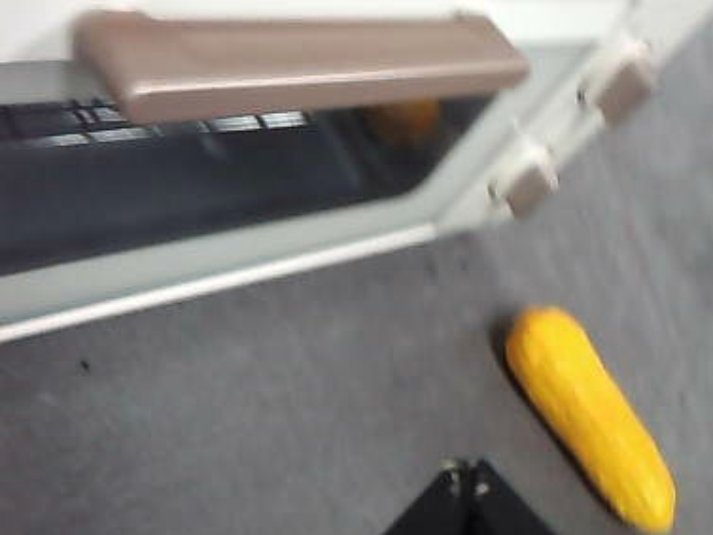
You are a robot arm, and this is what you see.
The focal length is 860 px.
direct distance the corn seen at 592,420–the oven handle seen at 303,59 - 27.7 centimetres
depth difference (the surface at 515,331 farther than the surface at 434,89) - 20.1 centimetres
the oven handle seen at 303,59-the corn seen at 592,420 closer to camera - The oven handle
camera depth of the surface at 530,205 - 43.8 centimetres
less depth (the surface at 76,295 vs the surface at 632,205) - The surface at 76,295
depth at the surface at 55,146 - 37.8 centimetres
